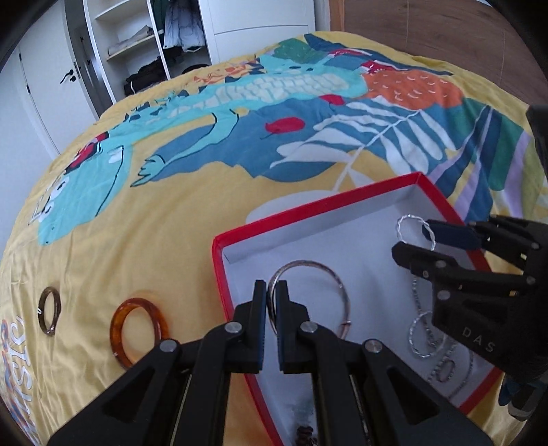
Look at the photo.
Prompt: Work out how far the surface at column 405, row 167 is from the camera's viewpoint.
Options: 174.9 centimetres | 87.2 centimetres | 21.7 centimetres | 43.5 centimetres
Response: 21.7 centimetres

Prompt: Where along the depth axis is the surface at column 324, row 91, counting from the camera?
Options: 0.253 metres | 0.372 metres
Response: 0.372 metres

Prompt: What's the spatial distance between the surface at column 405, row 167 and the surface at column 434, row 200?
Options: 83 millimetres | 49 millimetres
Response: 83 millimetres

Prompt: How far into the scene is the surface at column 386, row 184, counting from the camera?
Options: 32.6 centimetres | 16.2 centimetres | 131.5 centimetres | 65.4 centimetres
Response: 16.2 centimetres

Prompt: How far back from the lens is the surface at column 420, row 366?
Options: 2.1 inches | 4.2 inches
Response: 4.2 inches

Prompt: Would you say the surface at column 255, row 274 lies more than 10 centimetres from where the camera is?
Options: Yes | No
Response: Yes

